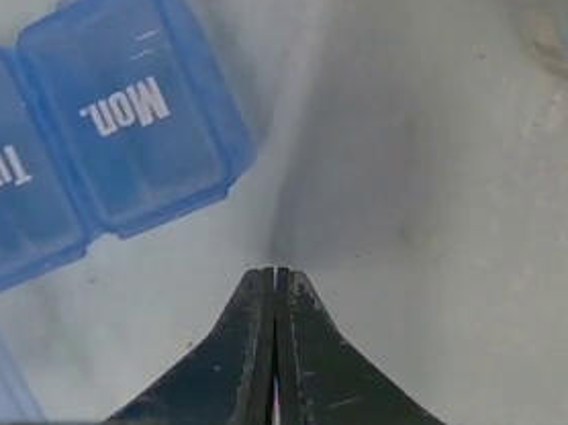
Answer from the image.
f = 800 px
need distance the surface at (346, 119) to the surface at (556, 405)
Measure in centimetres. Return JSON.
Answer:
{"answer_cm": 6.8}
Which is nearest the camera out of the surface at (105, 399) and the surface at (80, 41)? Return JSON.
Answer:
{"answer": "surface at (80, 41)"}
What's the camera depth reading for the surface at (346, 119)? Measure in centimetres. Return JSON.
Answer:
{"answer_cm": 14.8}
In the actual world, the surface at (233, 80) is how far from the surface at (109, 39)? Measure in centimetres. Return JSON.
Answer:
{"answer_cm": 2.7}
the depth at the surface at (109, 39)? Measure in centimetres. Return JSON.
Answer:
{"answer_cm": 13.2}
